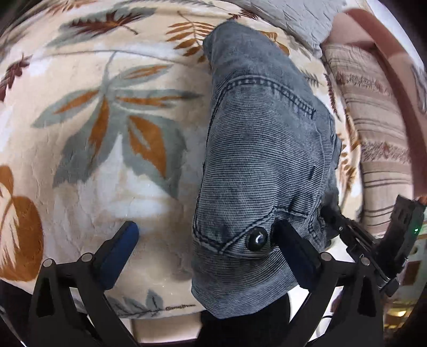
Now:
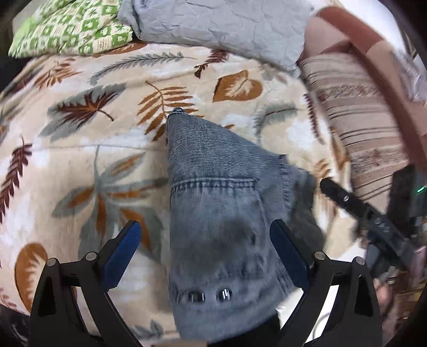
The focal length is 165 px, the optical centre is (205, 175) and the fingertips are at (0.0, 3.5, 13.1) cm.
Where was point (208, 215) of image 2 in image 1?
[280, 123]
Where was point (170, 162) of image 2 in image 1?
[225, 60]
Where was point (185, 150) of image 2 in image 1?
[250, 50]
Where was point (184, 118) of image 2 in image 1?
[242, 27]
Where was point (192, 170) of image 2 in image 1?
[262, 69]
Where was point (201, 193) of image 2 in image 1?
[272, 95]
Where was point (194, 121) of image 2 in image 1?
[255, 32]
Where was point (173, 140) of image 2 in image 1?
[228, 40]
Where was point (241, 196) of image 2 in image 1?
[303, 119]
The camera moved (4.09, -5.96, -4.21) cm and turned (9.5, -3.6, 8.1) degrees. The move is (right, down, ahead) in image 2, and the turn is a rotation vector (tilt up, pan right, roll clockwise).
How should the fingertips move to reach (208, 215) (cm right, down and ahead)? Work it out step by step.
Same point in image 1: (280, 123)
Lens distortion: too large to triangulate
Estimated depth ≈ 13.4 cm
Right of the camera = (x - centre x) × depth / focal length = (208 - 205) × 13.4 / 165 = 0.2 cm
Down from the camera = (y - centre y) × depth / focal length = (215 - 175) × 13.4 / 165 = 3.2 cm
From the fingertips = (right, down, depth) - fingertips = (0.2, 3.2, 13.4) - (0.0, 3.5, 13.1) = (0.2, -0.3, 0.3) cm
Between the fingers? yes
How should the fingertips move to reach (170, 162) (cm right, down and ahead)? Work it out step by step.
Same point in image 1: (225, 60)
Lens distortion: too large to triangulate
Estimated depth ≈ 15.9 cm
Right of the camera = (x - centre x) × depth / focal length = (170 - 205) × 15.9 / 165 = -3.4 cm
Down from the camera = (y - centre y) × depth / focal length = (162 - 175) × 15.9 / 165 = -1.3 cm
From the fingertips = (right, down, depth) - fingertips = (-3.4, -1.3, 15.9) - (0.0, 3.5, 13.1) = (-3.4, -4.8, 2.8) cm
Between the fingers? no
